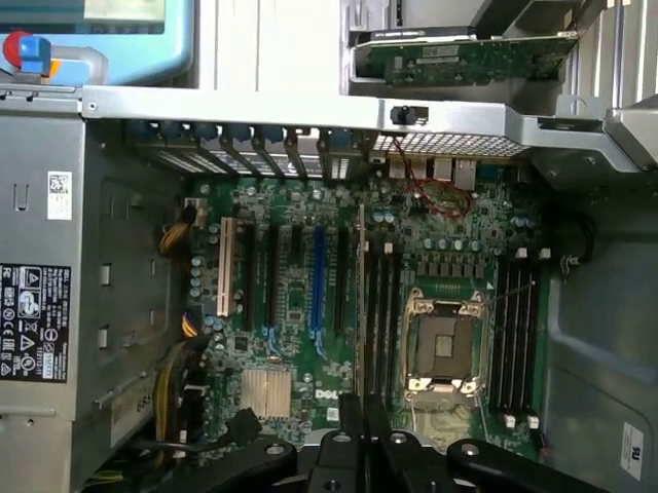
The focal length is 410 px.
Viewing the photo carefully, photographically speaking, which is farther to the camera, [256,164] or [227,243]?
[227,243]

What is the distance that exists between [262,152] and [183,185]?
12.8 cm

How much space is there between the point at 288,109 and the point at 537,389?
327 millimetres

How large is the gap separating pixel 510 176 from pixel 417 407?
22.2 cm

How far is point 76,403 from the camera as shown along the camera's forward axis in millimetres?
221

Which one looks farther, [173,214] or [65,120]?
[173,214]

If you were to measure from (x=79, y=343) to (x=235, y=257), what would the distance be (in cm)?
16.1

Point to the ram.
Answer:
(360, 299)

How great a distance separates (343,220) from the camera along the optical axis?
0.365 m

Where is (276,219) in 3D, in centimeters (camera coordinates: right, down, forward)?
(-4.7, -2.9, 36.5)

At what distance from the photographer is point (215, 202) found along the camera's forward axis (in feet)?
1.197

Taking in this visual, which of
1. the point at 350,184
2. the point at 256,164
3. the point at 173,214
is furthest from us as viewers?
the point at 350,184

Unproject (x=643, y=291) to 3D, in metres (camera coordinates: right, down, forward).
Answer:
(0.201, 0.025, 0.255)

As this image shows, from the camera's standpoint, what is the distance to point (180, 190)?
35.3 centimetres

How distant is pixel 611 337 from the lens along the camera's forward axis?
0.929 feet

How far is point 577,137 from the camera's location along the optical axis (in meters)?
0.224

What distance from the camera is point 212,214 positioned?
36.5 centimetres

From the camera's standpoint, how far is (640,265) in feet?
0.847
